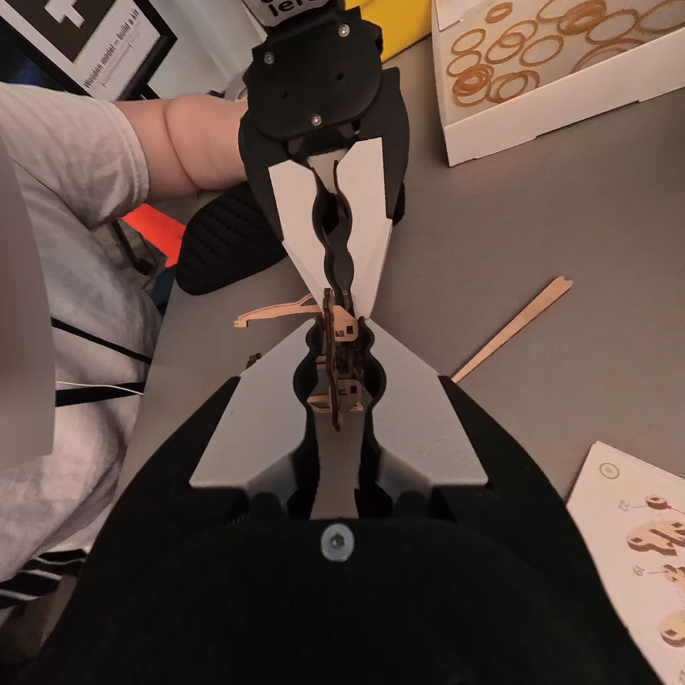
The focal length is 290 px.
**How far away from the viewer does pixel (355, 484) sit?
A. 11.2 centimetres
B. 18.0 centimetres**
B. 18.0 centimetres

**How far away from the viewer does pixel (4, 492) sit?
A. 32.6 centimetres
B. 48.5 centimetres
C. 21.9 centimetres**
C. 21.9 centimetres

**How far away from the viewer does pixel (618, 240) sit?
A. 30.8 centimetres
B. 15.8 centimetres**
B. 15.8 centimetres

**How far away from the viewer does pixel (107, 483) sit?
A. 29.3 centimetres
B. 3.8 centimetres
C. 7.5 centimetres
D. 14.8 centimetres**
A. 29.3 centimetres

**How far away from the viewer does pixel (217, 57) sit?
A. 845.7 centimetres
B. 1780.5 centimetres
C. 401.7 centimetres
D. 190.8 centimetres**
D. 190.8 centimetres

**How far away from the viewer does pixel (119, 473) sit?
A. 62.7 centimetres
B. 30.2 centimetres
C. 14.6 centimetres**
B. 30.2 centimetres

